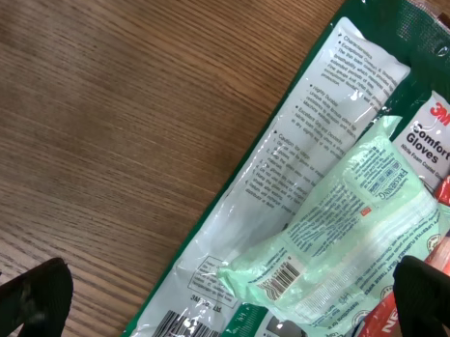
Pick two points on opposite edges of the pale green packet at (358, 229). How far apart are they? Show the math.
Actual size ≈ 10.5 cm
Edges: (272, 311), (416, 175)
Size in the image = √((416 − 272)² + (311 − 175)²) = 198 px
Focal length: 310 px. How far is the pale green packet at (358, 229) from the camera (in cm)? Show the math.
Depth = focal length × actual size / size in the image = 310 × 10.5 / 198 = 16.4 cm
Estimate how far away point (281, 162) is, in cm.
18.7
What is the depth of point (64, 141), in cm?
17.6
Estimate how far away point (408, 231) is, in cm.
16.5
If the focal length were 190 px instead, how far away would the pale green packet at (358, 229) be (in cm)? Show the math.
Depth = focal length × actual size / size in the image = 190 × 10.5 / 198 = 10.1 cm
